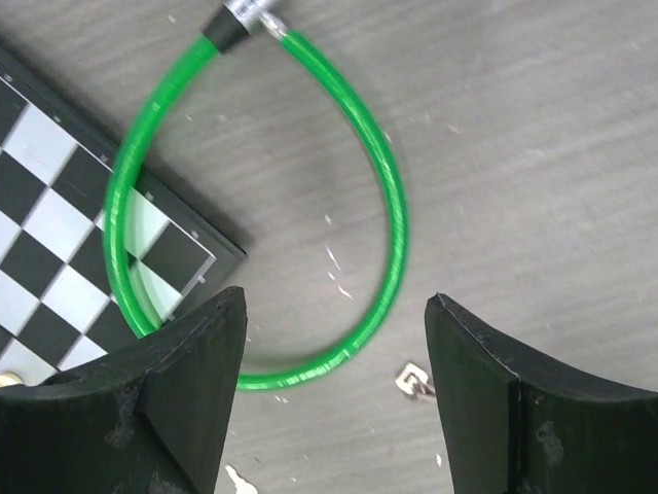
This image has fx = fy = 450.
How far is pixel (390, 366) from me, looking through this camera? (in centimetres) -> 31 centimetres
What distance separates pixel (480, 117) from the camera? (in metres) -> 0.26 metres
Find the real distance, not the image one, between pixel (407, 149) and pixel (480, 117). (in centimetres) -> 5 centimetres
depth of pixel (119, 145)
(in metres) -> 0.29 metres
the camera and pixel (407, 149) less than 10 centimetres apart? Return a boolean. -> false
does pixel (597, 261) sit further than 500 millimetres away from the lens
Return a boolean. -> false
